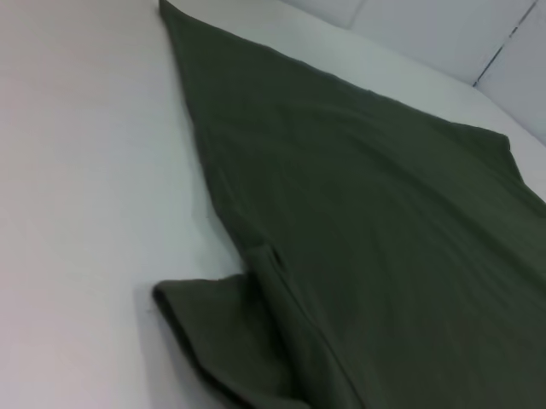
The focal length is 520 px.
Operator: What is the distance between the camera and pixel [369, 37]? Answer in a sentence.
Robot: The scene depth at pixel [369, 37] is 1.036 m.
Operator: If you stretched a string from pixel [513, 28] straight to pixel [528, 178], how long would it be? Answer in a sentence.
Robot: The segment joining pixel [513, 28] and pixel [528, 178] has a length of 0.529 m.
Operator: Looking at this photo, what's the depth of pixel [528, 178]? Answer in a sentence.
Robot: In camera coordinates, pixel [528, 178] has a depth of 0.764 m.
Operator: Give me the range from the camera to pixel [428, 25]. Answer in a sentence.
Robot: From the look of it, pixel [428, 25] is 1.064 m from the camera.
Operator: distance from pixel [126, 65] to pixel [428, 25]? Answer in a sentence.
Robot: Measured in 3D, the distance from pixel [126, 65] to pixel [428, 25] is 0.818 m.
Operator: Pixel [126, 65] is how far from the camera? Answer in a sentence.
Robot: In camera coordinates, pixel [126, 65] has a depth of 0.424 m.
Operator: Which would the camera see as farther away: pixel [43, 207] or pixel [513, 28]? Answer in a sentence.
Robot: Between pixel [43, 207] and pixel [513, 28], the greater distance from the camera belongs to pixel [513, 28].
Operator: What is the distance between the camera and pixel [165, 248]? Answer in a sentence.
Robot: Pixel [165, 248] lies at roughly 0.269 m from the camera.
